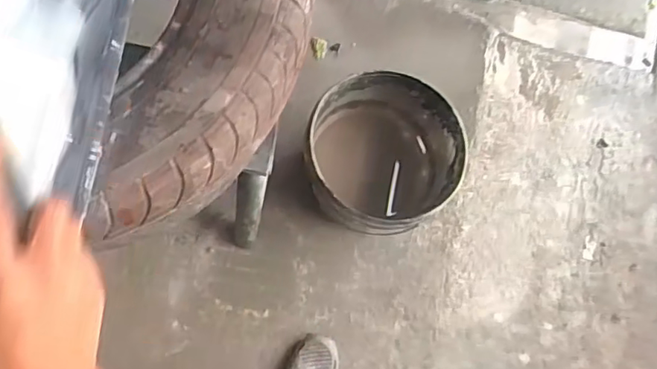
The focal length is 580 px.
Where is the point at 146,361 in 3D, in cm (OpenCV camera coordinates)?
(-41.8, 40.6, 132.1)

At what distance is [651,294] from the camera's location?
54.87 inches

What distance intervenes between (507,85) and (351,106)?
0.409 metres

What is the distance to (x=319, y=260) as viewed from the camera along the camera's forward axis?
4.513ft

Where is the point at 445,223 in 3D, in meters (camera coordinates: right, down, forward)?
(0.284, 0.095, 1.402)

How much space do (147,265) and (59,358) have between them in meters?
1.026

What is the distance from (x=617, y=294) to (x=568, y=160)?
33.8 cm

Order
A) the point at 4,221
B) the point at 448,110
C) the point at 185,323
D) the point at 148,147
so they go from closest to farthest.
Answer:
the point at 4,221
the point at 148,147
the point at 448,110
the point at 185,323

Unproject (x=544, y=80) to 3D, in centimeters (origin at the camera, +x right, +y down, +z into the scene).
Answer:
(53.1, -25.6, 141.7)

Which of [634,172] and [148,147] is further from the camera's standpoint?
[634,172]

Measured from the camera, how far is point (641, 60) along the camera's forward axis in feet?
4.583

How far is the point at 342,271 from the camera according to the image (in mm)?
1371

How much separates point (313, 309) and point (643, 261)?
80.1 cm

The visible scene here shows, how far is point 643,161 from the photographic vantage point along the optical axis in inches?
53.82

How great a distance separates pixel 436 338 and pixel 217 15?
107.0 cm

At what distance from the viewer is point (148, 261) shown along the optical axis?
133.9 cm

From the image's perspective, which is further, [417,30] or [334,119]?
[417,30]

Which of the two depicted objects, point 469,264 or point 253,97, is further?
point 469,264

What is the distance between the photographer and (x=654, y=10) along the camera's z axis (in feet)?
4.511

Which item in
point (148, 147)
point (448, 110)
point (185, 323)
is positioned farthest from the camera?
point (185, 323)

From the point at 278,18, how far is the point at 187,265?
0.931 m

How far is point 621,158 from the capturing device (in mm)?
1381

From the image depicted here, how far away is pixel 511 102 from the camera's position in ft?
4.611
